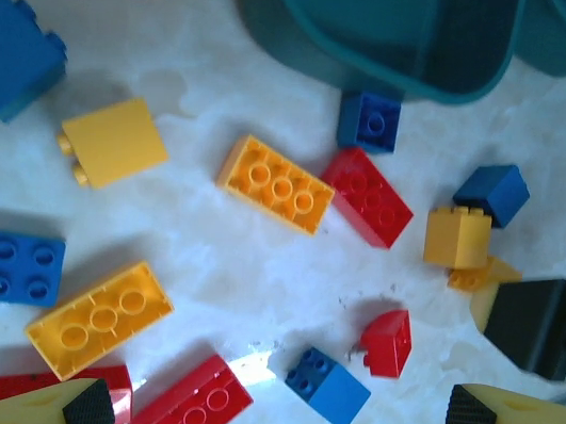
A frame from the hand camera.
Scanning the image from right to left, would you reach the blue brick at [23, 264] after or before the gripper?
Answer: after
Suppose someone at the camera is told the red lego at [178, 422] is leftward of the blue brick at [23, 264]. Were they told the truth?
Answer: no
Treating the picture as a map oriented with south at the top, which is further south: the blue brick at [23, 264] or the red lego at [178, 422]?
Answer: the blue brick
Which of the blue brick at [23, 264] or the red lego at [178, 422] sits with a smaller gap to the image's upper border?
Answer: the blue brick
